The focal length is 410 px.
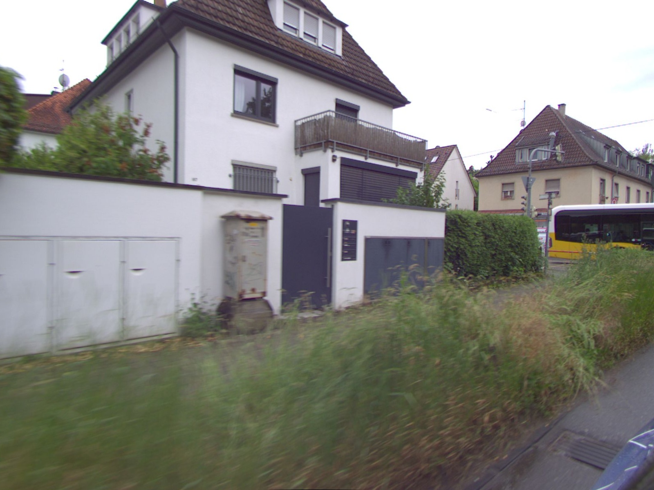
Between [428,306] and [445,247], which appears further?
[445,247]

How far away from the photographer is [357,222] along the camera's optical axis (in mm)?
7516

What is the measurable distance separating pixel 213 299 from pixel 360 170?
9508mm

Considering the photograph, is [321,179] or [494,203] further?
[494,203]

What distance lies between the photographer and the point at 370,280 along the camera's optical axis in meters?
7.82

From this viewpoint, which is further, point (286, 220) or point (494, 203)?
point (494, 203)

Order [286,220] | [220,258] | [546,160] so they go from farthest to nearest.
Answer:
[546,160], [286,220], [220,258]

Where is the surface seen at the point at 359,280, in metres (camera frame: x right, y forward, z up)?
(0.59, 7.67, -0.65)

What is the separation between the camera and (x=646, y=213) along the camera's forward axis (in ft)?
72.1

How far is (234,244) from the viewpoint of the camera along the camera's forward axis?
217 inches

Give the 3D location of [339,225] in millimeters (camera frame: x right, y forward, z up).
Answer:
(214, 7242, 335)

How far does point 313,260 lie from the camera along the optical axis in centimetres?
692

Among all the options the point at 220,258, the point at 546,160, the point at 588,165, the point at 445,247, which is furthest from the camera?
the point at 546,160

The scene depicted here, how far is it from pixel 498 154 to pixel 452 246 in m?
35.1

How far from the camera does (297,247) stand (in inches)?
262

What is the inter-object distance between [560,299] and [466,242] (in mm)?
4381

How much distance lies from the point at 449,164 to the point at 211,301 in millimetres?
46504

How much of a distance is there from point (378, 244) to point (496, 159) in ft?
124

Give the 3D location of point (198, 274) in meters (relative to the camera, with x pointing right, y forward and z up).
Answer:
(-1.73, 5.41, -0.38)

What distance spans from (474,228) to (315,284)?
17.8 ft

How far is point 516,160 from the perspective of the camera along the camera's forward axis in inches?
1550

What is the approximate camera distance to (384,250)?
808 centimetres

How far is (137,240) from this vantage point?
16.0ft
